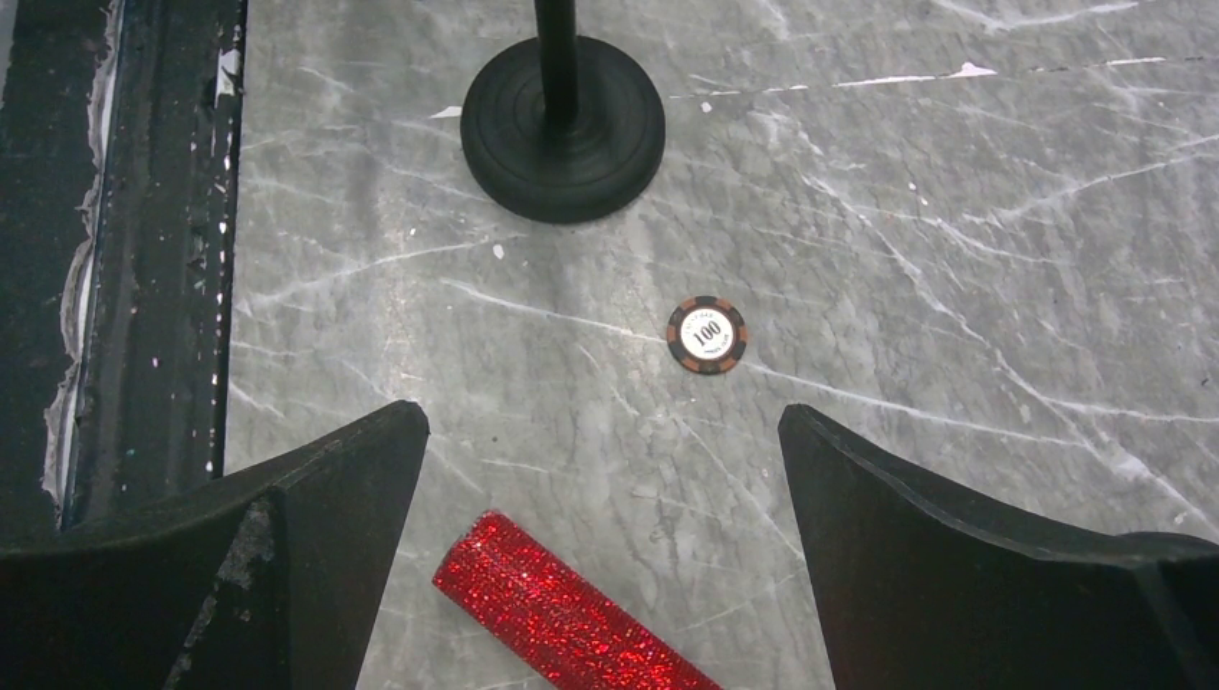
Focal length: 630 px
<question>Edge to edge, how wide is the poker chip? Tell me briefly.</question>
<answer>Somewhere near 1.5 inches.</answer>
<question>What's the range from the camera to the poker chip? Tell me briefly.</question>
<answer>Maybe 12.2 inches.</answer>
